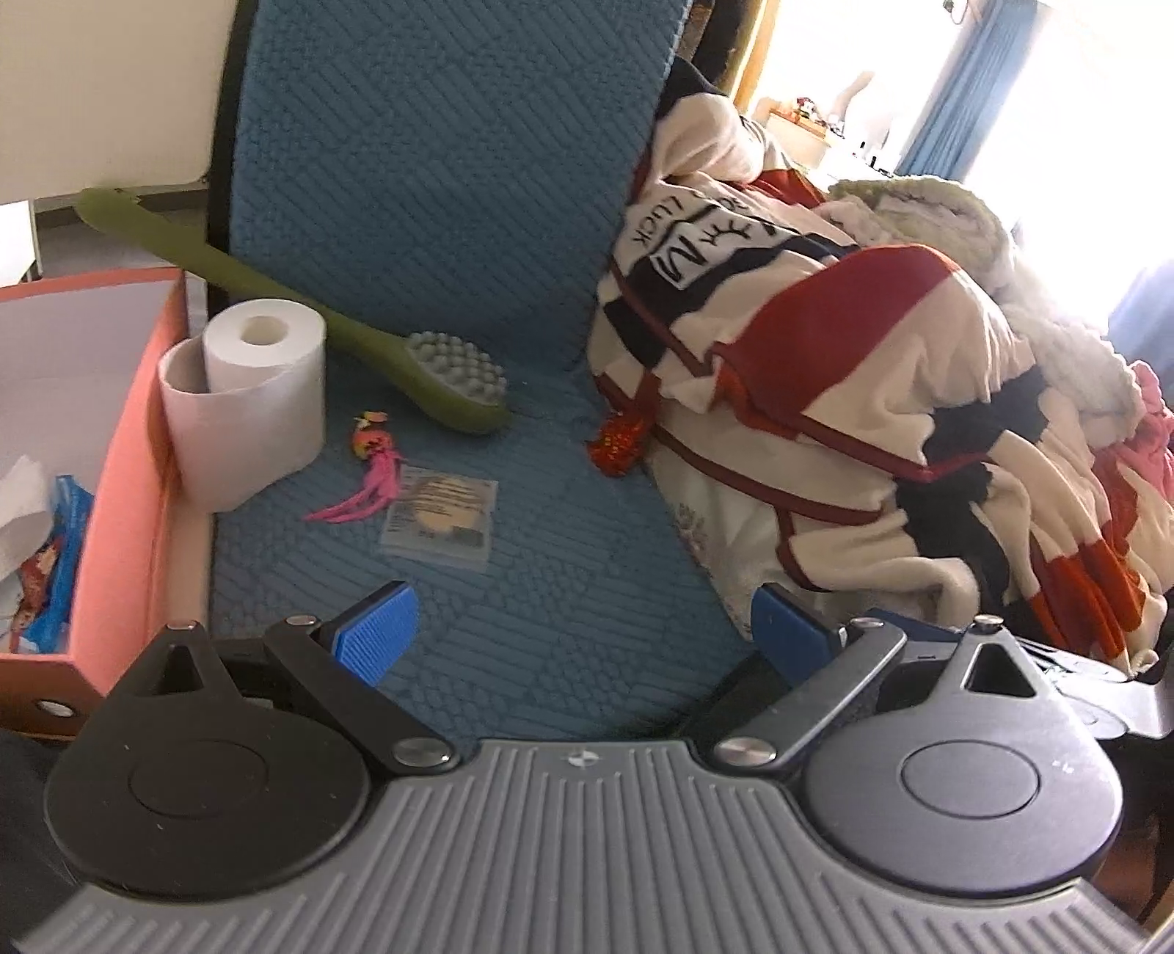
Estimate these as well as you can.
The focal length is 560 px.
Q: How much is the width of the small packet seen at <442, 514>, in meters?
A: roughly 0.077 m
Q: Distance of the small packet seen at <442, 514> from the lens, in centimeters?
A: roughly 39.5 cm
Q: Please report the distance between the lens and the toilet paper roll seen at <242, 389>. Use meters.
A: roughly 0.291 m
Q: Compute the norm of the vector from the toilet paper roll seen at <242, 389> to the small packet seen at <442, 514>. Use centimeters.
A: roughly 17.0 cm
